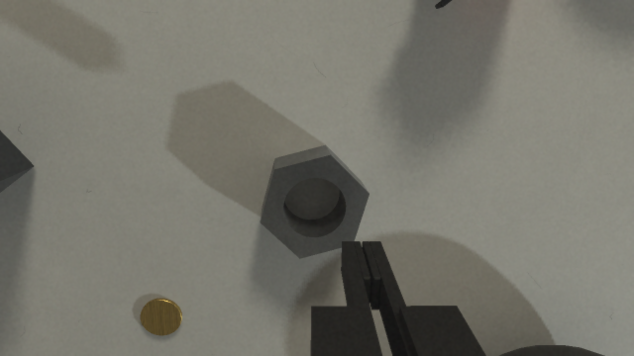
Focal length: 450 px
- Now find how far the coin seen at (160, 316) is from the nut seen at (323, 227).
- roughly 8.6 centimetres
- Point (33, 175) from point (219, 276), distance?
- roughly 8.7 centimetres
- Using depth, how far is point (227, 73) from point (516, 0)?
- roughly 12.0 centimetres
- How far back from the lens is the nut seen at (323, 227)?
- roughly 18.8 centimetres
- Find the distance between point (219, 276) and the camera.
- roughly 20.3 centimetres
